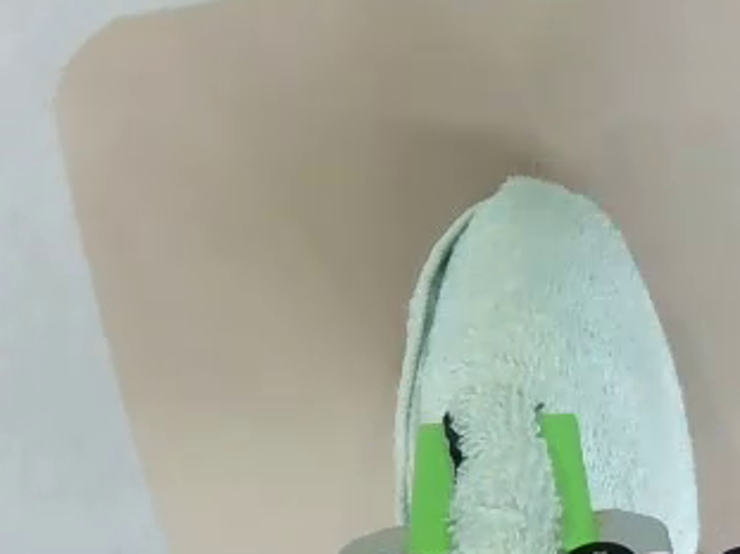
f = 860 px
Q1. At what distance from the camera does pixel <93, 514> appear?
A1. 1.636 m

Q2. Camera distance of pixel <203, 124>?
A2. 0.352 m

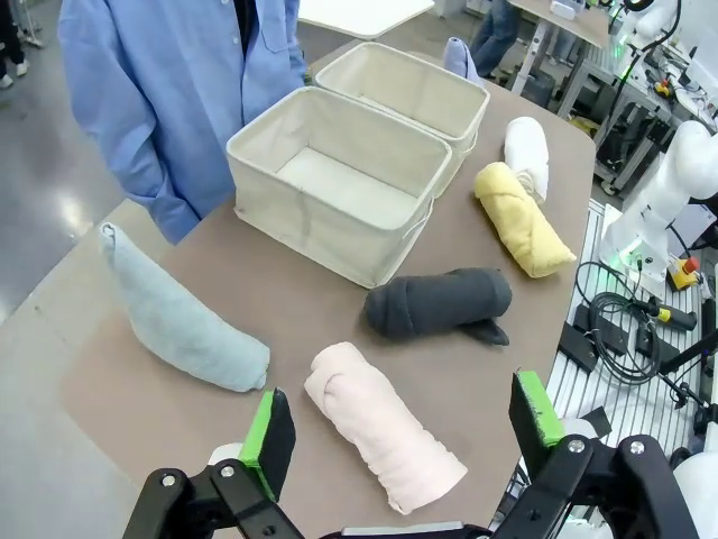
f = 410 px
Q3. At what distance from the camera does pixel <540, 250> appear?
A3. 0.598 m

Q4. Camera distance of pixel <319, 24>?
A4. 1.136 m

